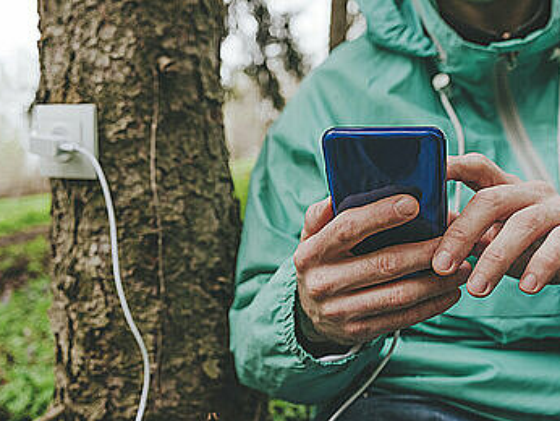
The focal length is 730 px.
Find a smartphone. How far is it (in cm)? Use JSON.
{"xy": [389, 177], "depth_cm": 45.0}
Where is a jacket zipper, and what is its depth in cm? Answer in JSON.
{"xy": [526, 161], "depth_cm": 62.5}
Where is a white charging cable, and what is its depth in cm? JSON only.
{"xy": [143, 408], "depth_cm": 67.9}
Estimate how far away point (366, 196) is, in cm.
45.7
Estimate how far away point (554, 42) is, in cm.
62.7
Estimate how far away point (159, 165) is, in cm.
68.7
